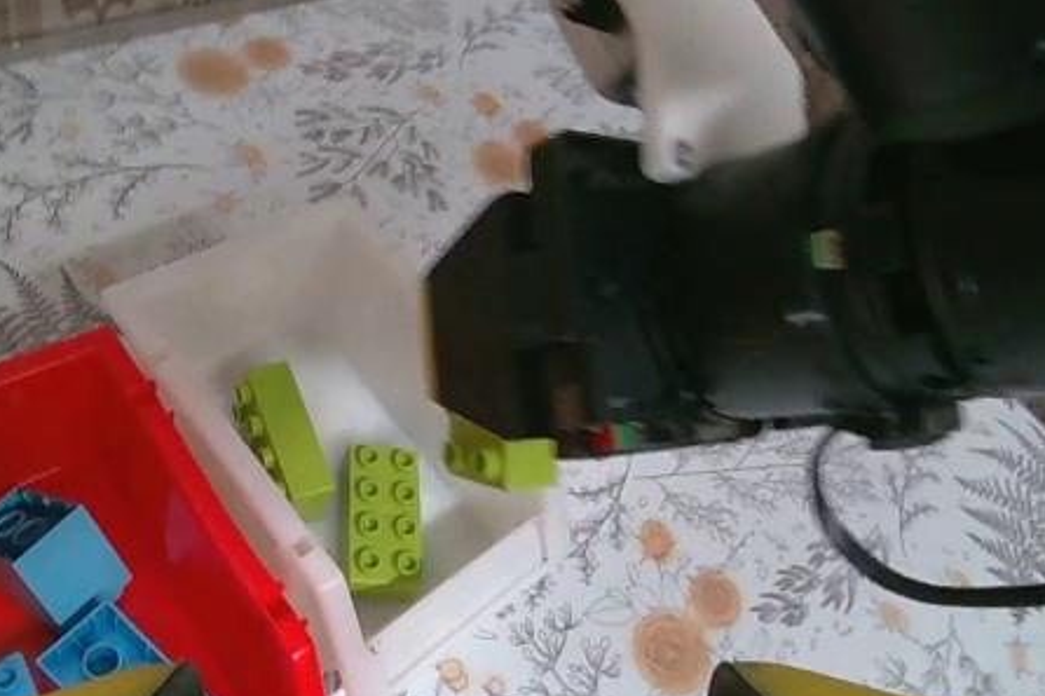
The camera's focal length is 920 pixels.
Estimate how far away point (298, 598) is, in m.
0.314
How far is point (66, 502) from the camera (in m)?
0.334
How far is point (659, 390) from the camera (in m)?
0.190
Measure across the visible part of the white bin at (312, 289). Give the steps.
Physical size ≈ 17.9 cm
Opposite edges: (235, 240), (467, 623)
Size in the image = sqrt((467 - 235)^2 + (623 - 240)^2) = 448 px
